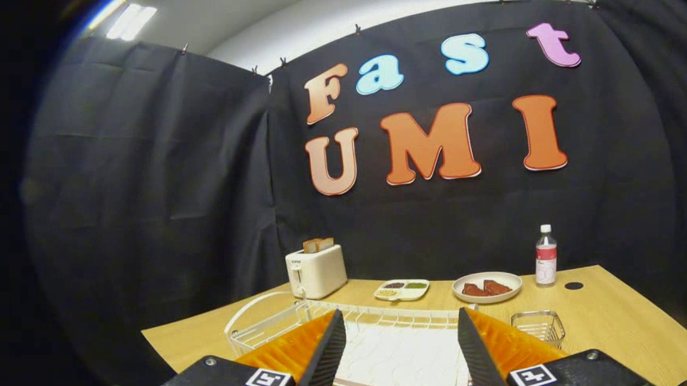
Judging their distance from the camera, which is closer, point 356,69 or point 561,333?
point 561,333

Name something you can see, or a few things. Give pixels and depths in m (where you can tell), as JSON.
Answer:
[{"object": "small wire basket", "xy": [538, 325]}, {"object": "table", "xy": [622, 323]}, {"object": "plastic bottle", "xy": [546, 255], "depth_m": 0.498}, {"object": "divided dish", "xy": [402, 290], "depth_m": 0.699}, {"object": "white toaster", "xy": [316, 269], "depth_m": 0.736}, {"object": "white wire dish rack", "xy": [391, 343]}]

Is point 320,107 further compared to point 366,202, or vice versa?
point 320,107

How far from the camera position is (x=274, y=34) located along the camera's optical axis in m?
1.675

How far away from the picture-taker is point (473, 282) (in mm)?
645

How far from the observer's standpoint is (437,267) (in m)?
0.856

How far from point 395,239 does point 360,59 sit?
99.8 centimetres

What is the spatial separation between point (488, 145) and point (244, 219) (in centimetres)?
113.0

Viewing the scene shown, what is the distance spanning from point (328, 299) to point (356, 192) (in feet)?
1.700

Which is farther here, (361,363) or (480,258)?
(480,258)

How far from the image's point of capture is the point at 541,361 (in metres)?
0.054

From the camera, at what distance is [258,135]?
1.359 m

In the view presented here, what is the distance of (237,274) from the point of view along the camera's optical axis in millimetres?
1129

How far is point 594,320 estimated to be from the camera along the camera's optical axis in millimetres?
254

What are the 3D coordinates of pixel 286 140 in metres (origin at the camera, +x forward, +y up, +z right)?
(1.308, 0.308, -0.302)

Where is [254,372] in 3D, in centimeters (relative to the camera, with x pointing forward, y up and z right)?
(6.7, -7.0, -3.6)

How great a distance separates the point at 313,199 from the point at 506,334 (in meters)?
1.137

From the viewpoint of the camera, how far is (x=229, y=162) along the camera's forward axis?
1.210 m
